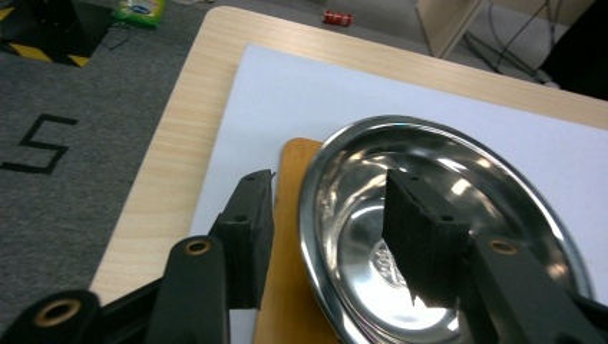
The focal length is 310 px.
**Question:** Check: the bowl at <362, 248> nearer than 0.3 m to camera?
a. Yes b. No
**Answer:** a

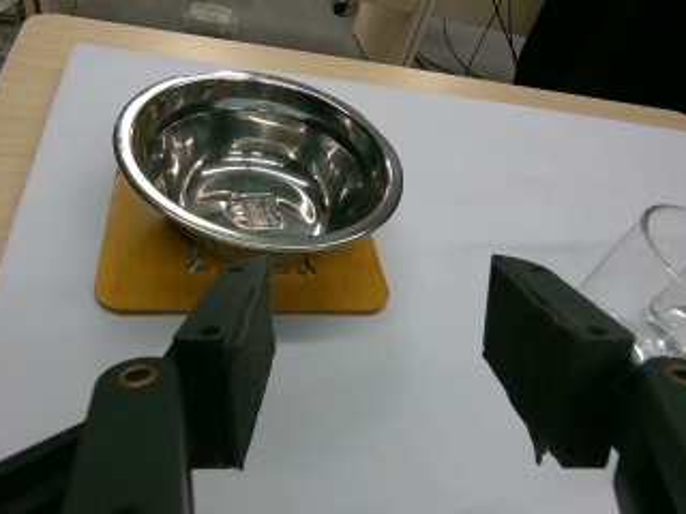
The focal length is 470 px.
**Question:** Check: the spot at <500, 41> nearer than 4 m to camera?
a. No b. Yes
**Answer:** b

